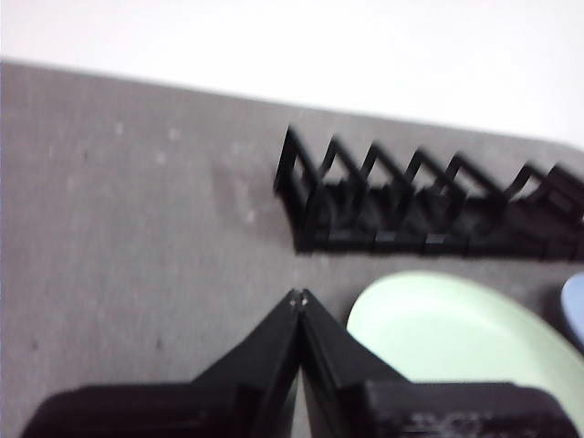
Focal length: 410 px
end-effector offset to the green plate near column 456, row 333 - 13.4 centimetres to the right, then 14.2 centimetres down, then 18.2 centimetres forward
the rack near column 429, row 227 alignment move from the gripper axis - 13.9 centimetres to the right, then 9.1 centimetres down
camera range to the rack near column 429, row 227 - 44.2 centimetres
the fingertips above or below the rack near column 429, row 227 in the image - below
